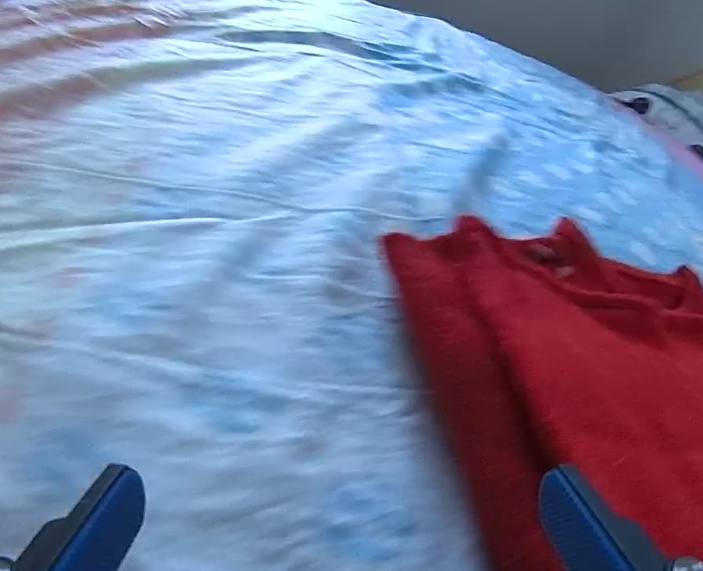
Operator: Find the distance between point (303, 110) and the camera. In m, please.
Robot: 0.339
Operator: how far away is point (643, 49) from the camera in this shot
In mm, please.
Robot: 1637
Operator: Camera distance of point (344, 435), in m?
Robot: 0.151
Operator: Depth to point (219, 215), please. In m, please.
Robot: 0.219
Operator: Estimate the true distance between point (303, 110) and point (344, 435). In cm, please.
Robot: 26.2
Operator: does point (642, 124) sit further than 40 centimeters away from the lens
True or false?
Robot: true
